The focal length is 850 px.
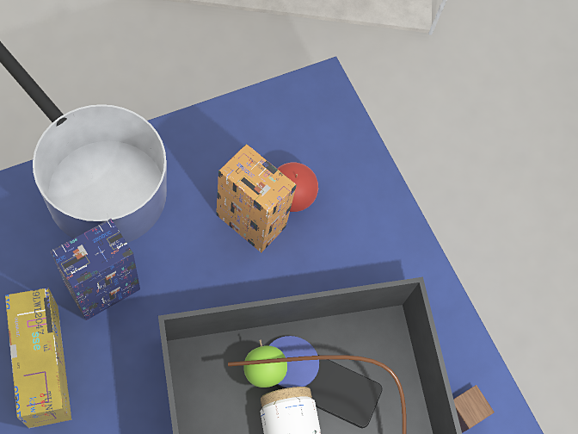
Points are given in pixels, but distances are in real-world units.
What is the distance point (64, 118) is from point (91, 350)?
0.362 m

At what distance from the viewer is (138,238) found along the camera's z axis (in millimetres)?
1398

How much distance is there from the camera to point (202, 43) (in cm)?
230.1

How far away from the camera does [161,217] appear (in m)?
1.416

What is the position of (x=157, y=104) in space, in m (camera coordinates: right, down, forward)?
(-0.339, -0.290, 2.214)

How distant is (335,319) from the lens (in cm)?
137.4

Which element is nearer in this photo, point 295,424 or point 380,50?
point 295,424

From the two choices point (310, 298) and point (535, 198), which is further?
point (535, 198)

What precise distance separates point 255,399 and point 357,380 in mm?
161

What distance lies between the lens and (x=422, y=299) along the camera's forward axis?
128.2 cm

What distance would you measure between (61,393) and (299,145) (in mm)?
579

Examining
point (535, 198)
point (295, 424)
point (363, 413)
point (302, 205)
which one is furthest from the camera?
point (535, 198)

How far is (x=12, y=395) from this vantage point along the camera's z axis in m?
1.282

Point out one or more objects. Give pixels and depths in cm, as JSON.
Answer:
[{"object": "phone", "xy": [344, 393], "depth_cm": 132.0}, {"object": "box", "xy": [254, 197], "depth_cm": 126.0}]

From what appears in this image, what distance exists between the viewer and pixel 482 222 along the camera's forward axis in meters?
2.176

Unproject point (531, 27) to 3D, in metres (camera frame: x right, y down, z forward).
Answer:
(0.700, -0.544, 2.435)

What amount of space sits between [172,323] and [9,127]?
1107 millimetres

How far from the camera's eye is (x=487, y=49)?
7.838 feet
